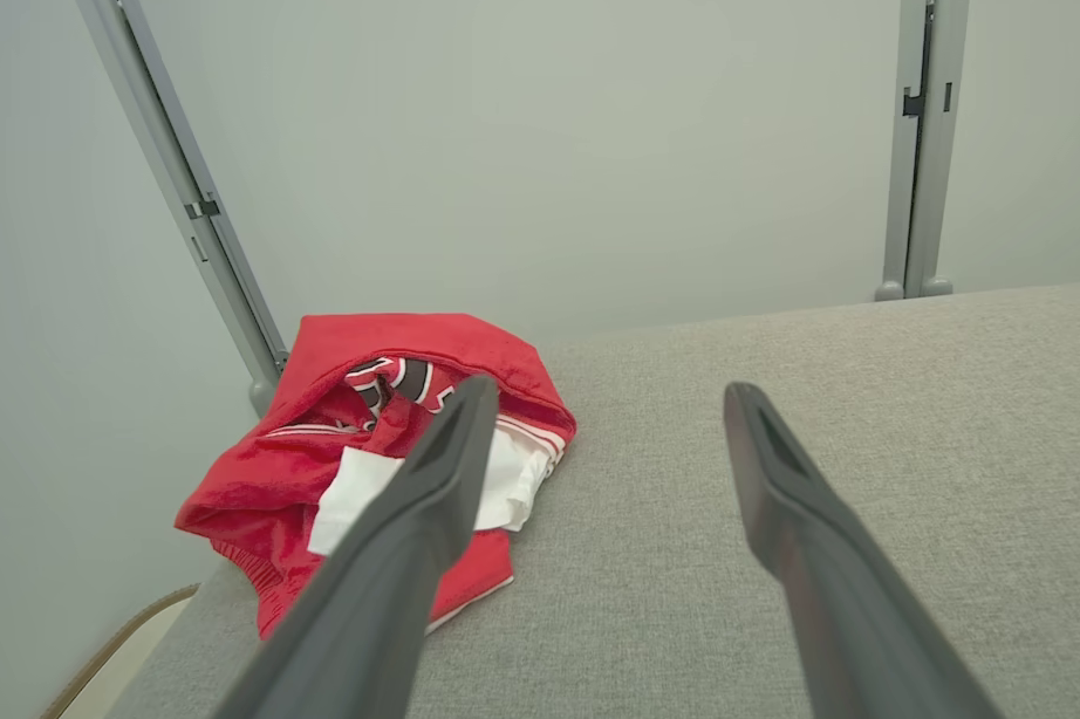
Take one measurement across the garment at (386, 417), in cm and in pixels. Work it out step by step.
Real size ≈ 19.7 cm
Edges: (193, 532), (520, 339)
Size in the image = √((520 - 193)² + (532 - 339)²) = 380 px
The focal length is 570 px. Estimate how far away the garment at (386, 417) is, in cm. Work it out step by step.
Depth = focal length × real size / size in the image = 570 × 19.7 / 380 = 29.6 cm
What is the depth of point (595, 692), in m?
0.23
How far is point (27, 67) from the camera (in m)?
0.54
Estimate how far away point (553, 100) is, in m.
0.75
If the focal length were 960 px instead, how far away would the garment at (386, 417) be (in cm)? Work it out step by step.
Depth = focal length × real size / size in the image = 960 × 19.7 / 380 = 49.8 cm
